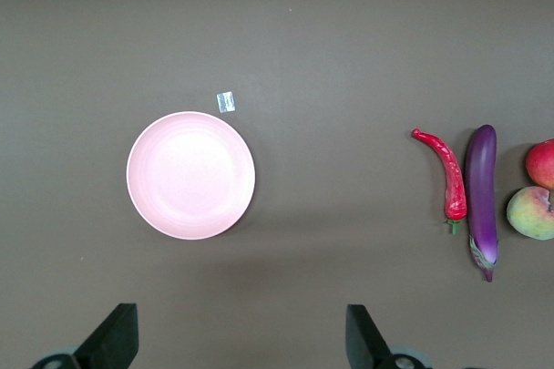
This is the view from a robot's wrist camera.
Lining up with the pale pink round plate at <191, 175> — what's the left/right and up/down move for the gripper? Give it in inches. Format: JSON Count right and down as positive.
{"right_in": -4.2, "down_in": -1.3}
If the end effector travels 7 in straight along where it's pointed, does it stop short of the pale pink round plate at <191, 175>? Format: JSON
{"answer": true}
